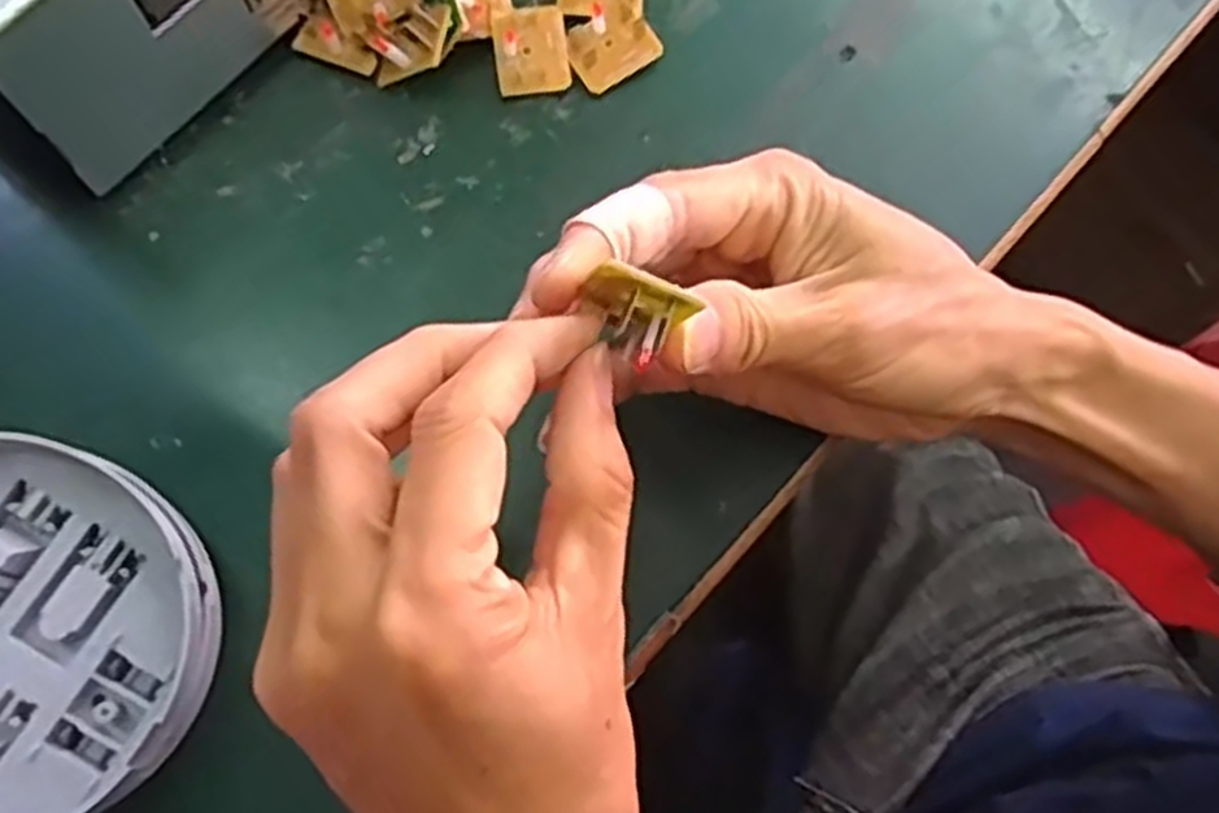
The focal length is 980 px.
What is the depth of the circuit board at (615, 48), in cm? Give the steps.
Endpoints: (572, 72), (649, 24)
True size ≈ 3.2 cm
Size in the image = √((649 - 572)² + (72 - 24)²) = 91 px
Depth = focal length × true size / size in the image = 980 × 3.2 / 91 = 34.5 cm
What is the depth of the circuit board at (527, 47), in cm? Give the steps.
Endpoints: (533, 6), (533, 96)
True size ≈ 3.1 cm
Size in the image = 96 - 6 = 90 px
Depth = focal length × true size / size in the image = 980 × 3.1 / 90 = 33.8 cm
